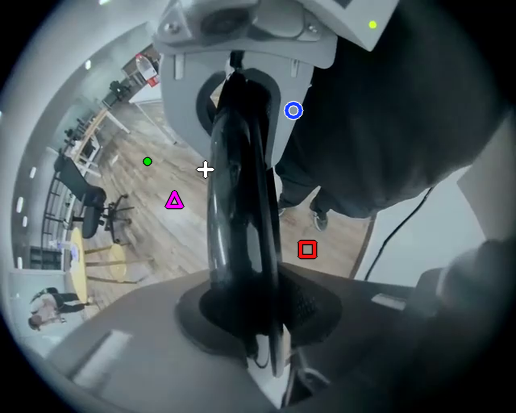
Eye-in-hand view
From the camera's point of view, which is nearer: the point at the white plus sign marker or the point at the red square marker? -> Pretty sure it's the point at the red square marker.
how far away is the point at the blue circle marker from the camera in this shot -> The camera is 2.9 in from the point at the blue circle marker.
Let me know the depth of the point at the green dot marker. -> Looks like 52.5 in.
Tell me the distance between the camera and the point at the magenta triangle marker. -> Maybe 44.4 in.
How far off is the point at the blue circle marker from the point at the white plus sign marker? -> approx 50.3 in
